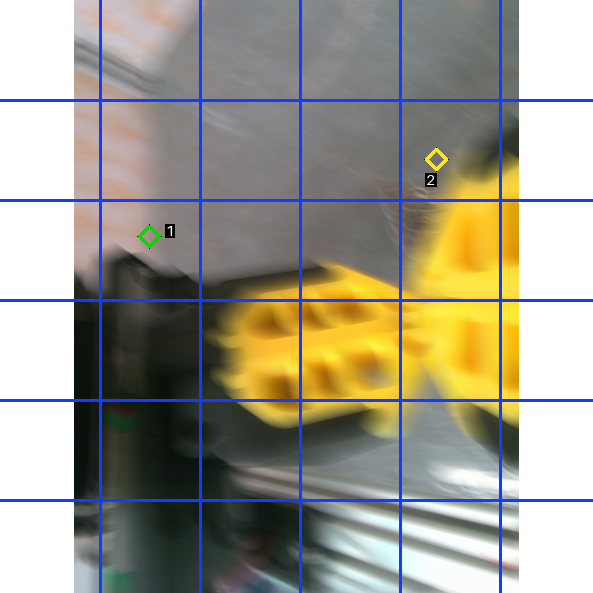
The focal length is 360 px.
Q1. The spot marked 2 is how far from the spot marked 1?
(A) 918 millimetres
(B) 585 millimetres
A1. B

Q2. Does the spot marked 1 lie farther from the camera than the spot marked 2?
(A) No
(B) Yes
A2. B

